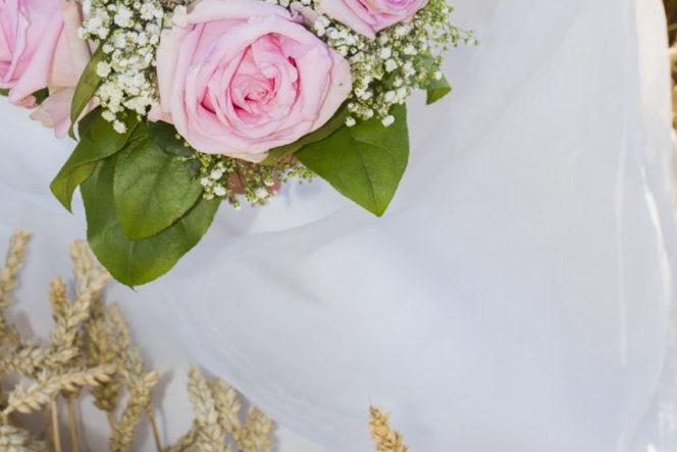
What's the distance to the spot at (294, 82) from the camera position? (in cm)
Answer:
The camera is 70.1cm from the spot at (294, 82).
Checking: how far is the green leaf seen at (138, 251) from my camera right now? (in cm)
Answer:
I'd estimate 80.6cm.
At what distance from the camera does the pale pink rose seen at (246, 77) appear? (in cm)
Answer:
About 69.9cm.
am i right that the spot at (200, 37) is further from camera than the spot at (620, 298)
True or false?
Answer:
false
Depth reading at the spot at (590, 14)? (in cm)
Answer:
Maybe 105.5cm.
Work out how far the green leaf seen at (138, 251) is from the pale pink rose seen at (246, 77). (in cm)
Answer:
It's about 14.8cm.
